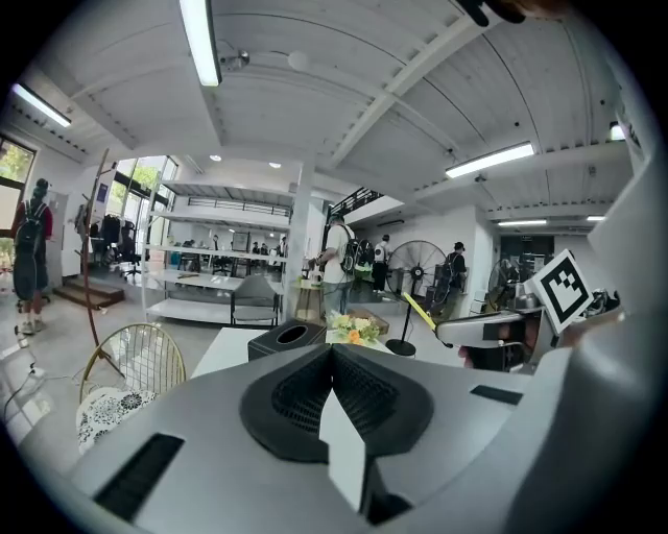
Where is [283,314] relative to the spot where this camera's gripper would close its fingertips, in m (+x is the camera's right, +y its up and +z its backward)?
(-0.658, -0.565, -1.891)

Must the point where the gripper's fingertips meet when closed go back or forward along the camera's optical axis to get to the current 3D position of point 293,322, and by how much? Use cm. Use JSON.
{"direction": "forward", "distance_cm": 35.6}

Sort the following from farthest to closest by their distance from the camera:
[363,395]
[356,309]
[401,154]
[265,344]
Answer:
1. [356,309]
2. [401,154]
3. [265,344]
4. [363,395]

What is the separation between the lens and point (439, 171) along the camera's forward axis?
225.1 centimetres

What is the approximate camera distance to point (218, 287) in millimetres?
1651

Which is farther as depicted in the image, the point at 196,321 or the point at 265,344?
the point at 196,321

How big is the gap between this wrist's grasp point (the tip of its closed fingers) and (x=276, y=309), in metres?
1.721

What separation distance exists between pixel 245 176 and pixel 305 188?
4620mm

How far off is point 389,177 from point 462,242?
92.92 inches

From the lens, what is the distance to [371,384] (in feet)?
0.223

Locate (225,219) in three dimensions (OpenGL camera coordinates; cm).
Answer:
(-131.8, 60.5, -169.4)

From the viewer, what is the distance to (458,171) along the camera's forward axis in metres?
1.574

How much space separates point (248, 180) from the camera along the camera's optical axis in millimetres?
5207

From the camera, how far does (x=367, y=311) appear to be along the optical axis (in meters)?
2.936

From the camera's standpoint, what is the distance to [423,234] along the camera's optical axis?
415.1 cm

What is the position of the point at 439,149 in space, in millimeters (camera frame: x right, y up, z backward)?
(1597, 1764, -1736)

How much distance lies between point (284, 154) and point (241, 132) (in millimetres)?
786

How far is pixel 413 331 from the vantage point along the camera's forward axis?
8.440ft

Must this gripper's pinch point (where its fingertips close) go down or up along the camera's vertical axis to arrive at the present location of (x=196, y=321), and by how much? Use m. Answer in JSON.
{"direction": "down", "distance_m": 0.717}

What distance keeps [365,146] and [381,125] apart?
49.2cm

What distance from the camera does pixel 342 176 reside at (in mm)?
2624

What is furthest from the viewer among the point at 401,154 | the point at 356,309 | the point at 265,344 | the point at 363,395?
the point at 356,309

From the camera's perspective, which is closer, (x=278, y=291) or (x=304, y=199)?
(x=278, y=291)

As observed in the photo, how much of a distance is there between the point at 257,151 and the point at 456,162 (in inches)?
127.66

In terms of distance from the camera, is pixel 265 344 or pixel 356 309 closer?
pixel 265 344

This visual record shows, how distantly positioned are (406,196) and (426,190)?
45.5 cm

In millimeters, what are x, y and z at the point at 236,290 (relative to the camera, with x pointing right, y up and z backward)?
(-1047, -245, -1559)
